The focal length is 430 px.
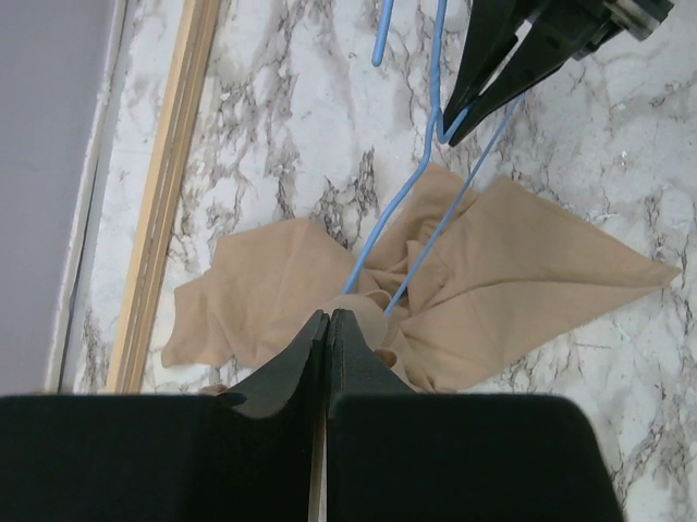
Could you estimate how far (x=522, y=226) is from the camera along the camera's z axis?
0.400 metres

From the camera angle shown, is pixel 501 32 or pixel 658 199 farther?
pixel 658 199

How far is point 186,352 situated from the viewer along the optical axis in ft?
1.561

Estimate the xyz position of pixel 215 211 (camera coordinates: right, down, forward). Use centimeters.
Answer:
(-15.7, -6.3, 48.6)

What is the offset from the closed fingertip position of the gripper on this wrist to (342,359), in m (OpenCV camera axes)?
(0.005, 0.003, -0.053)

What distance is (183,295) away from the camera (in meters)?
0.481

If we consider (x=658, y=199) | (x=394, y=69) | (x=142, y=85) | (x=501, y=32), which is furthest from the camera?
(x=142, y=85)

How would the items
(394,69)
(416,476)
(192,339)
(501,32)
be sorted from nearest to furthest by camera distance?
(416,476), (501,32), (394,69), (192,339)

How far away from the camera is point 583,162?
0.394 metres

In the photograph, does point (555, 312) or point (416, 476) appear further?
point (555, 312)

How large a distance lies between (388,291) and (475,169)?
5.84 inches

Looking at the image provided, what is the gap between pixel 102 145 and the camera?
1.738 ft

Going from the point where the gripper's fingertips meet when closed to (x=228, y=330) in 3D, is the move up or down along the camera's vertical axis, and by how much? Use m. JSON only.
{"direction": "down", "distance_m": 0.047}

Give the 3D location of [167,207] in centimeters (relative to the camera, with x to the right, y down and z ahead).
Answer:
(-21.0, -6.8, 48.2)

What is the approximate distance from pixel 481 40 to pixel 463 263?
0.219 m

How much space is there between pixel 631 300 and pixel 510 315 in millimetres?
98

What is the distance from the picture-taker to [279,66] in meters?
0.470

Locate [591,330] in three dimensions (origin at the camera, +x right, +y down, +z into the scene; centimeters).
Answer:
(22.0, 5.8, 39.0)

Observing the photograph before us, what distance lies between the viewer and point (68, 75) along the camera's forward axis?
498mm

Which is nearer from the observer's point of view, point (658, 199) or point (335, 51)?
point (658, 199)

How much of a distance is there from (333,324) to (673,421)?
1.308ft

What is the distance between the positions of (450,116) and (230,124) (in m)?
0.309

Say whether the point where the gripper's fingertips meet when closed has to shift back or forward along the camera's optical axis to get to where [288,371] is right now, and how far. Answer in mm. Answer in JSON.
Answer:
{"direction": "back", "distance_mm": 60}

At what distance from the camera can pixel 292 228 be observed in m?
0.422

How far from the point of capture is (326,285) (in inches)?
15.23

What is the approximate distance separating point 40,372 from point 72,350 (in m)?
0.050

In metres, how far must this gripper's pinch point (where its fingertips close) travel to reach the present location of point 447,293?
0.255
